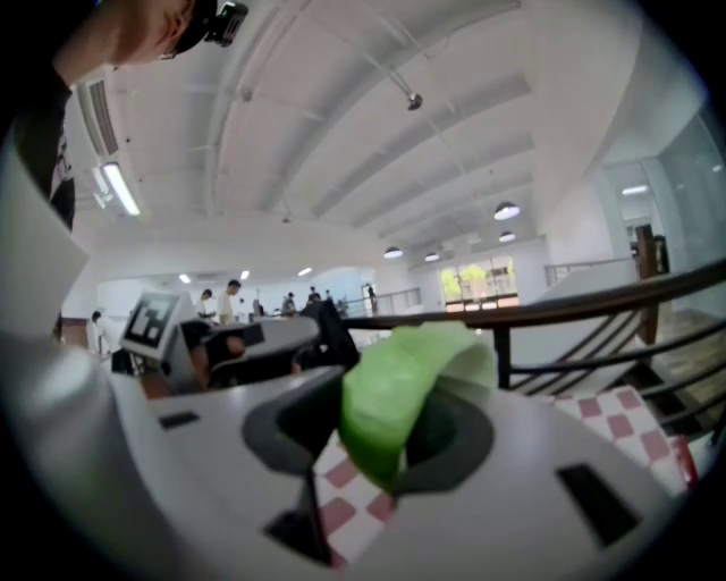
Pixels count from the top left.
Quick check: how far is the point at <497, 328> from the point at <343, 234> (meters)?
5.22 metres or so.
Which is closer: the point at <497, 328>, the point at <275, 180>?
The point at <497, 328>.
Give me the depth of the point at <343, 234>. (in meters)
The depth is 5.23 metres.
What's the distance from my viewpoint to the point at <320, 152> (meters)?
2.40 metres.
